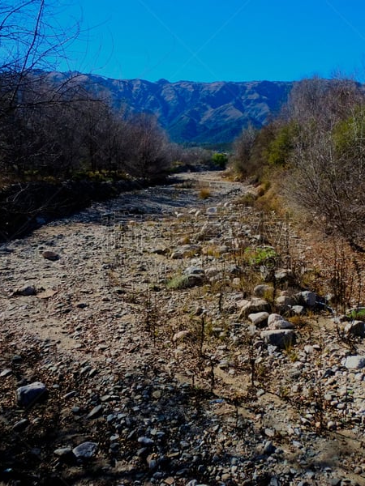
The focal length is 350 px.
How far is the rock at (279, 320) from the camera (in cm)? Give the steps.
Edges: (267, 325), (294, 325)
True span ~ 32.0 cm
Span in pixels = 294 - 267 = 27 px
Distance from the camera = focal length * true span / span in pixels = 350 * 32.0 / 27 = 414.8 cm
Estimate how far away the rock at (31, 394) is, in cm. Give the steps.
Edges: (15, 400), (47, 390)
True span ~ 30.1 cm
Span in pixels = sqrt((47 - 15)**2 + (400 - 390)**2) = 34 px
Distance from the camera = focal length * true span / span in pixels = 350 * 30.1 / 34 = 309.9 cm
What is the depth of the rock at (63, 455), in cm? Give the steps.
Edges: (53, 454), (74, 454)
True span ~ 15.2 cm
Span in pixels = 74 - 53 = 21 px
Distance from the camera = focal length * true span / span in pixels = 350 * 15.2 / 21 = 253.3 cm
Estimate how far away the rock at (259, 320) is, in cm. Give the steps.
Edges: (248, 318), (269, 314)
True span ~ 26.6 cm
Span in pixels = sqrt((269 - 248)**2 + (318 - 314)**2) = 21 px
Distance from the camera = focal length * true span / span in pixels = 350 * 26.6 / 21 = 443.3 cm
